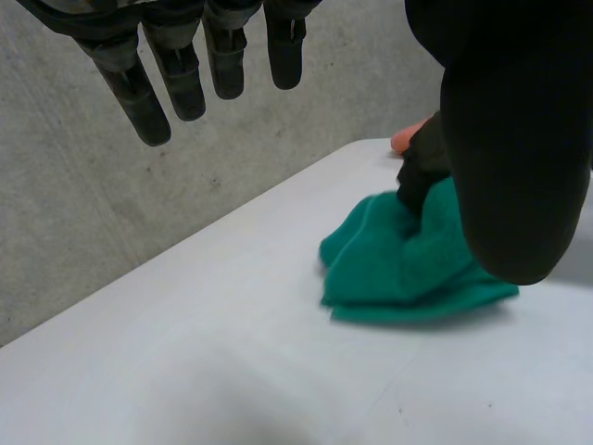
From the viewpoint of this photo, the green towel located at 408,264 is 13.1 in away.
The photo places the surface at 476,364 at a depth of 10.8 in.
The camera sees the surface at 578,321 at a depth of 11.1 in.
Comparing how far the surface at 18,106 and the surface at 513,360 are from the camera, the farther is the surface at 18,106.
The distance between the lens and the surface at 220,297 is 18.8 in.
